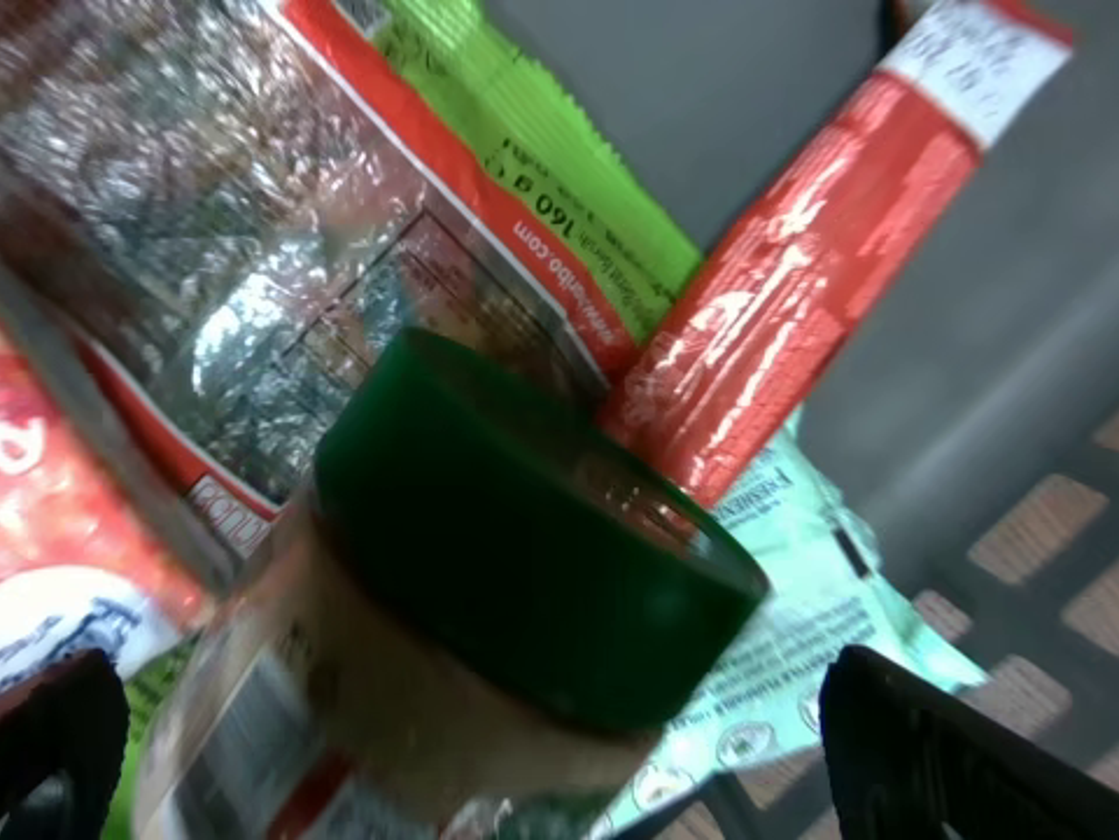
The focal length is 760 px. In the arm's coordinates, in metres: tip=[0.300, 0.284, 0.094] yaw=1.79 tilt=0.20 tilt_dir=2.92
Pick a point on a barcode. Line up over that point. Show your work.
Barcode: pixel (259, 747)
Spot straight below the gripper: (469, 689)
Offset right in the picture ≈ -0.025 m
Offset up in the picture ≈ -0.004 m
Picture right, in the arm's axes = (cos(yaw), sin(yaw)) = (cos(1.79), sin(1.79)) = (-0.217, 0.976)
Picture up, in the arm's axes = (-sin(yaw), cos(yaw)) = (-0.976, -0.217)
Move = offset right × picture right + offset up × picture up = -0.025 × (-0.217, 0.976) + (-0.004) × (-0.976, -0.217) = (0.009, -0.024) m
Goal = tip + move = (0.300, 0.284) + (0.009, -0.024) = (0.309, 0.260) m
Length of the move = √(0.009² + (-0.024)²) = 0.026 m
Lined up before the move (within 0.02 m)? 0.026 ≥ 0.02, so no
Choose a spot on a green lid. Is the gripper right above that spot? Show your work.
Green lid: pixel (525, 544)
Spot straight below the gripper: (469, 689)
Offset right in the picture ≈ 0.005 m
Offset up in the picture ≈ 0.023 m
Picture right, in the arm's axes = (cos(yaw), sin(yaw)) = (cos(1.79), sin(1.79)) = (-0.217, 0.976)
Picture up, in the arm's axes = (-sin(yaw), cos(yaw)) = (-0.976, -0.217)
Move = offset right × picture right + offset up × picture up = 0.005 × (-0.217, 0.976) + 0.023 × (-0.976, -0.217) = (-0.024, 0.000) m
Goal = tip + move = (0.300, 0.284) + (-0.024, 0.000) = (0.276, 0.284) m
Length of the move = √((-0.024)² + 0.000²) = 0.024 m
Lined up (within 0.02 m)? 0.024 ≥ 0.02, so no
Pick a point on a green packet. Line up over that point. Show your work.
Green packet: pixel (488, 89)
Spot straight below the gripper: (469, 689)
Offset right in the picture ≈ 0.007 m
Offset up in the picture ≈ 0.079 m
Picture right, in the arm's axes = (cos(yaw), sin(yaw)) = (cos(1.79), sin(1.79)) = (-0.217, 0.976)
Picture up, in the arm's axes = (-sin(yaw), cos(yaw)) = (-0.976, -0.217)
Move = offset right × picture right + offset up × picture up = 0.007 × (-0.217, 0.976) + 0.079 × (-0.976, -0.217) = (-0.079, -0.010) m
Goal = tip + move = (0.300, 0.284) + (-0.079, -0.010) = (0.221, 0.274) m
Length of the move = √((-0.079)² + (-0.010)²) = 0.080 m
Lined up before the move (within 0.02 m)? 0.080 ≥ 0.02, so no
